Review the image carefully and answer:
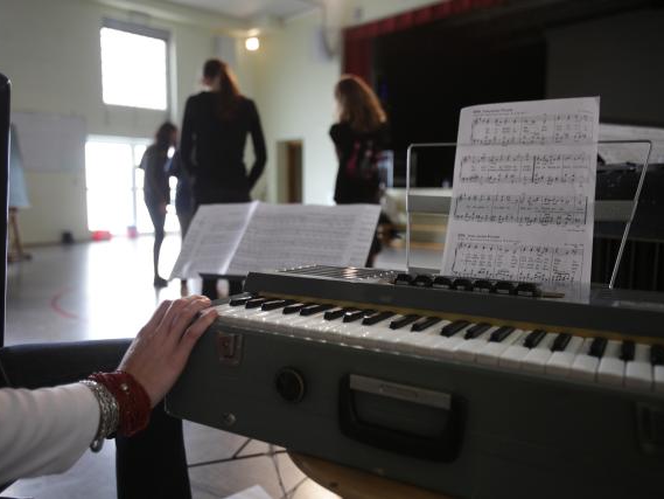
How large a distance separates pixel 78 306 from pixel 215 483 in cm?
284

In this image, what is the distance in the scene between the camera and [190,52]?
10.2m

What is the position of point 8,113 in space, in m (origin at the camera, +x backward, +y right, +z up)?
(-0.92, -0.56, 0.23)

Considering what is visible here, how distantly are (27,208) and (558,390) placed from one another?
9.59 metres

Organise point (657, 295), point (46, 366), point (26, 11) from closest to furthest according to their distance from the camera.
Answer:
point (657, 295) → point (46, 366) → point (26, 11)

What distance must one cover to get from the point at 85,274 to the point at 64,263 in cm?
109

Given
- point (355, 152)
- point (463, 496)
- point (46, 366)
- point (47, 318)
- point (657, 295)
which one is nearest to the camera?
point (463, 496)

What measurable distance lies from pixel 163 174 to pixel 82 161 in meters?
6.74

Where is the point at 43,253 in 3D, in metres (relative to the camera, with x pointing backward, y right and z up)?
(-7.68, -4.13, -0.05)

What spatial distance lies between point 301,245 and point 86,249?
298 inches

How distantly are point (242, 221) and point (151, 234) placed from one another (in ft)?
30.5

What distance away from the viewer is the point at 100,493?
159 cm

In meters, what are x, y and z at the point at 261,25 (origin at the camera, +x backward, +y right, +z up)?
(-10.30, -1.34, 4.27)

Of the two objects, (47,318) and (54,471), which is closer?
(54,471)

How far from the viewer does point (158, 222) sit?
4.11 m

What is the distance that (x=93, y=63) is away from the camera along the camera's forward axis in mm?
9091

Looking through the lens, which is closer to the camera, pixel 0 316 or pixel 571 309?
pixel 571 309

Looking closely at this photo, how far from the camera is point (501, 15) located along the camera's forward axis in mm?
8503

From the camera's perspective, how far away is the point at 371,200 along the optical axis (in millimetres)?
2932

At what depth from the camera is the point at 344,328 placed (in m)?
0.65

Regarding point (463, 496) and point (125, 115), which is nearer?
point (463, 496)

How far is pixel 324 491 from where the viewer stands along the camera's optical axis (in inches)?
62.7

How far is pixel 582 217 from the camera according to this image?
804mm
